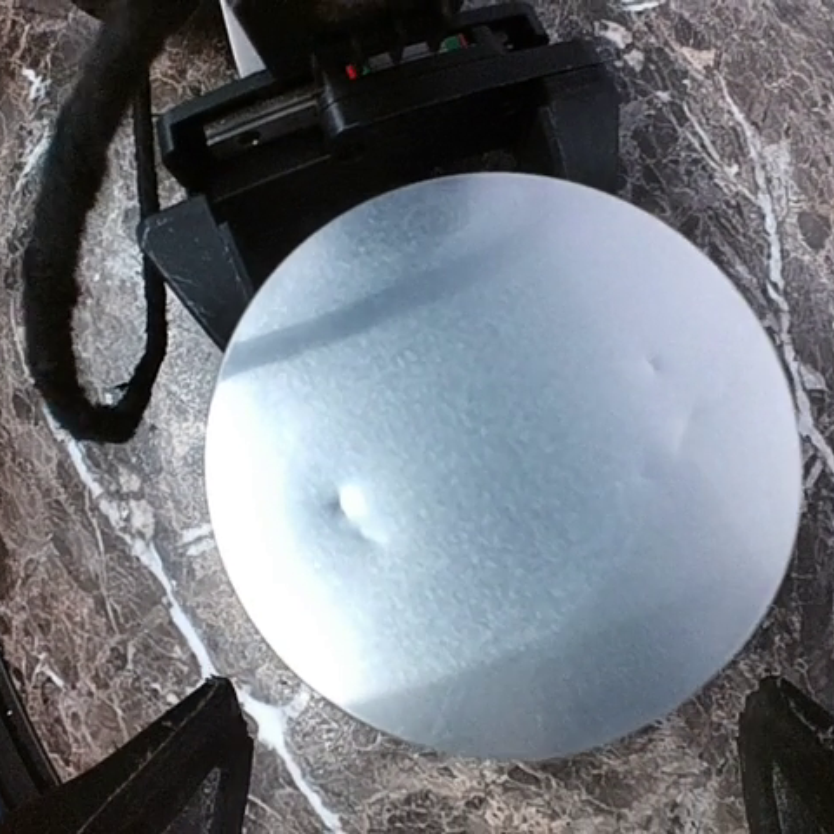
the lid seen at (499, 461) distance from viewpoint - 7.5 cm.
